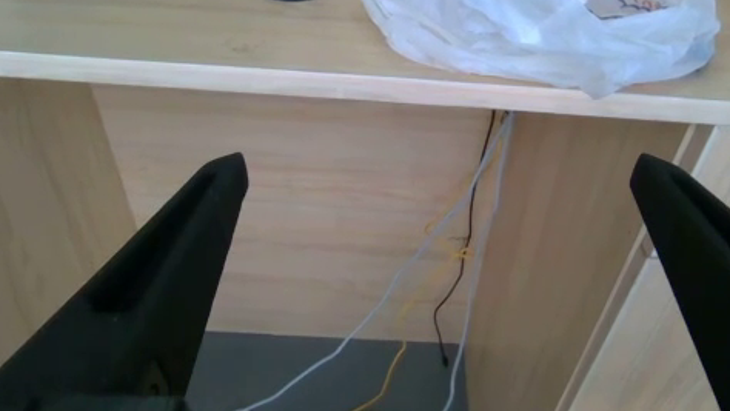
Work out how far the point at column 254, row 408 is from the camera's viewpoint. Measure in inches.
44.3 inches

Give me the depth of the point at column 599, row 31. Measure in inches.
9.7 inches

The point at column 19, row 314 is further than the point at column 656, row 111 by how much in inches?
18.7 inches

From the camera's viewpoint, is the point at column 476, row 53 closer in than the point at column 102, row 176?
yes

